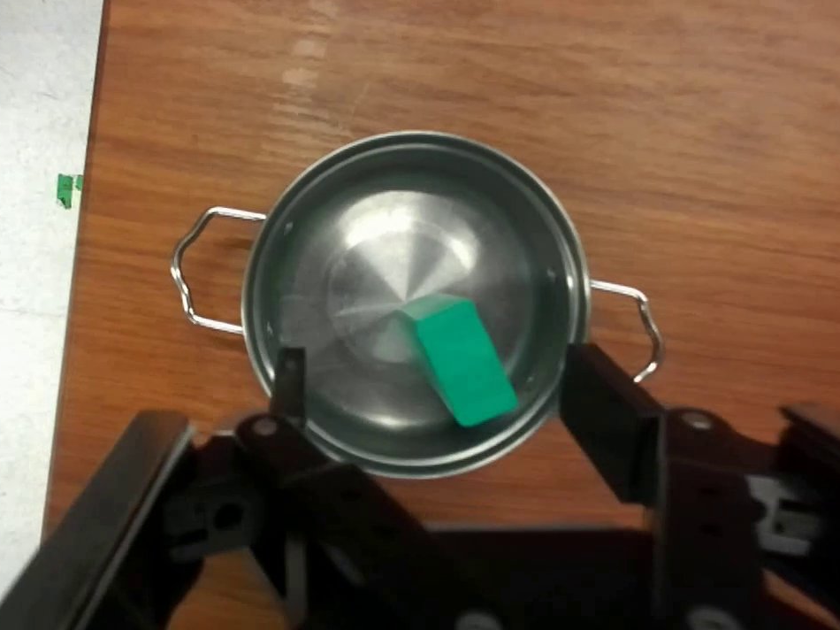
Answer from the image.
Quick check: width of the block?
~2.0 cm
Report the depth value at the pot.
~20.4 cm
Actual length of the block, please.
~4.0 cm
